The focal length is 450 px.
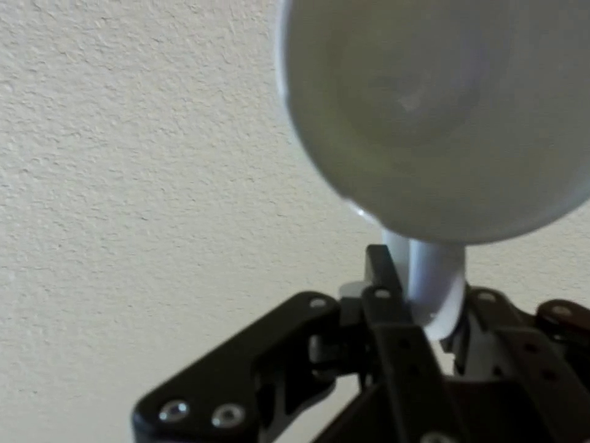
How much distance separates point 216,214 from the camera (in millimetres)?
451

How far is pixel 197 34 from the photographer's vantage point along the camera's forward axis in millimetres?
400

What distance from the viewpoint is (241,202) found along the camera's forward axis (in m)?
0.450

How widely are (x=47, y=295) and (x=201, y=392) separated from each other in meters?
0.436

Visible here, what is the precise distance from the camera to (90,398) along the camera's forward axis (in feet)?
1.665

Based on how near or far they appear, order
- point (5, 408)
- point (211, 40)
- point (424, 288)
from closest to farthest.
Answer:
1. point (424, 288)
2. point (211, 40)
3. point (5, 408)

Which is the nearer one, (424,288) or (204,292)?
(424,288)

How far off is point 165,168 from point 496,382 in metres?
0.385

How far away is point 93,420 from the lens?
51.9cm

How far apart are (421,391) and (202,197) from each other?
385 millimetres

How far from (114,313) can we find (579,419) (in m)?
0.467

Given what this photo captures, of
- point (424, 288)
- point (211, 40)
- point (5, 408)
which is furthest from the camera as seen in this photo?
point (5, 408)

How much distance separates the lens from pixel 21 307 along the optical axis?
46.4 cm

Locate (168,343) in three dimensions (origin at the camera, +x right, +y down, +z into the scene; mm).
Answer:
(-134, 130, 491)

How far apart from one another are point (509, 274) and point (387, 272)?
359 millimetres

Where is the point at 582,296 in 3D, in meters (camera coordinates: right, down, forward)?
(0.304, 0.080, 0.453)

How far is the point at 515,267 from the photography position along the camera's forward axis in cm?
44.1

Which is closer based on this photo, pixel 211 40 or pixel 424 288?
pixel 424 288

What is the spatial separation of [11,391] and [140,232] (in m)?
0.228

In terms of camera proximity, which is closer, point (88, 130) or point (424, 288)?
point (424, 288)

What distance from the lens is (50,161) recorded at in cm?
41.7

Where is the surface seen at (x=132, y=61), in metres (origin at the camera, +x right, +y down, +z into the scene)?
(-0.139, -0.137, 0.402)

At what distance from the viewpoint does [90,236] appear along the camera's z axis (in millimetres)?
445
